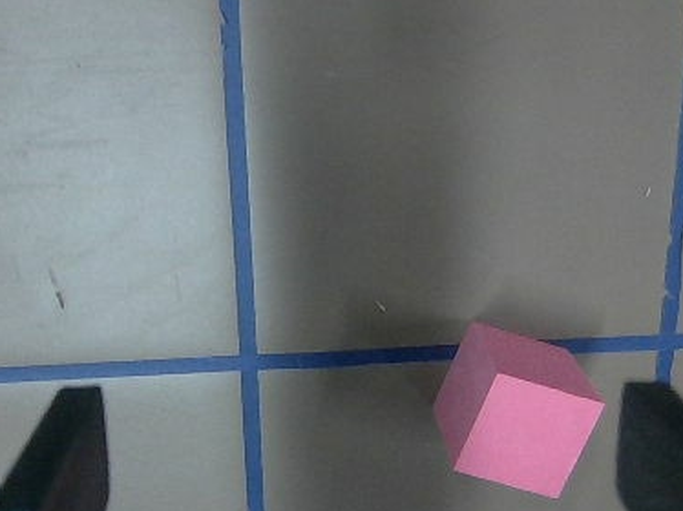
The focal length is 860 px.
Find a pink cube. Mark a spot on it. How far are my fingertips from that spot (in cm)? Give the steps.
Where the fingertips would meet: pixel (361, 403), depth ≈ 15.9 cm
Pink cube: pixel (517, 407), depth ≈ 43.5 cm
Ahead = object depth - fingertip depth = 43.5 - 15.9 = 27.6 cm
Right of the fingertips ≈ 9.9 cm
Down from the fingertips ≈ 6.9 cm
Straight-line distance = √(ahead² + right² + down²) = √(27.6² + 9.9² + 6.9²) = 30.1 cm
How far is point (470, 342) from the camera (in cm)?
47.6
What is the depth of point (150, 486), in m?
0.510
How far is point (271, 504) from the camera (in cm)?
51.6
